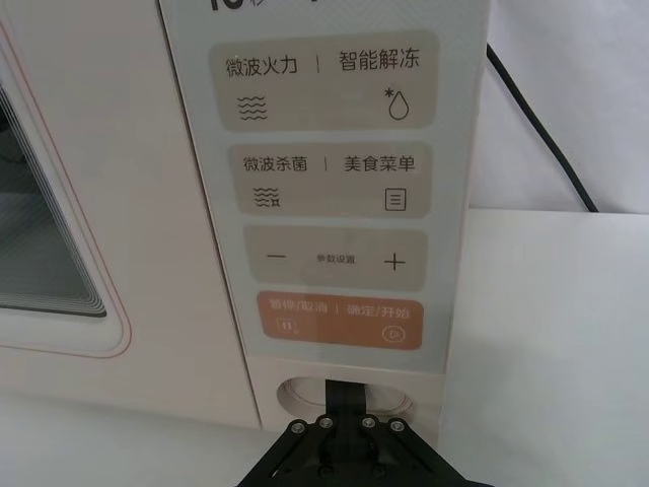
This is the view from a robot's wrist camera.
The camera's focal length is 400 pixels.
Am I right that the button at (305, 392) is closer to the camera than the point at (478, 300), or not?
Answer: Yes.
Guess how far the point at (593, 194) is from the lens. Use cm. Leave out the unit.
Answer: 38.3
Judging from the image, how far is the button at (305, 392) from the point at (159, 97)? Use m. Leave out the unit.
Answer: 0.129
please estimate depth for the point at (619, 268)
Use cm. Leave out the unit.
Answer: 30.8
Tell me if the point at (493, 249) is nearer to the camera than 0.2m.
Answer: No.
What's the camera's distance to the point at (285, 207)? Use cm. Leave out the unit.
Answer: 12.4
